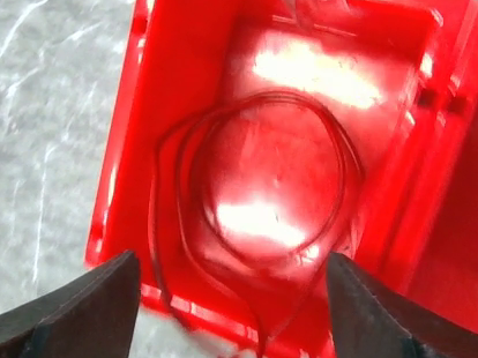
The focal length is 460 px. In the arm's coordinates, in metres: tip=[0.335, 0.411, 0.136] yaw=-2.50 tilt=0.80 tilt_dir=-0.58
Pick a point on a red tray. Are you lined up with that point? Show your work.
Red tray: at (469, 103)
Where the gripper would land if it went straight down: (306, 213)
Gap right in the image ≈ 0.071 m
Gap up in the image ≈ 0.051 m
Image right, in the arm's axes = (cos(yaw), sin(yaw)) = (cos(-2.50), sin(-2.50)) = (-0.801, -0.598)
Image up, in the arm's axes = (-sin(yaw), cos(yaw)) = (0.598, -0.801)
Move = gap right * image right + gap up * image up = 0.071 * (-0.801, -0.598) + 0.051 * (0.598, -0.801) = (-0.026, -0.083) m
New position = tip + move = (0.335, 0.411) + (-0.026, -0.083) = (0.309, 0.328) m
Distance to move = sqrt((-0.026)^2 + (-0.083)^2) = 0.087 m
Lined up (within 0.02 m)? 0.087 >= 0.02, so no
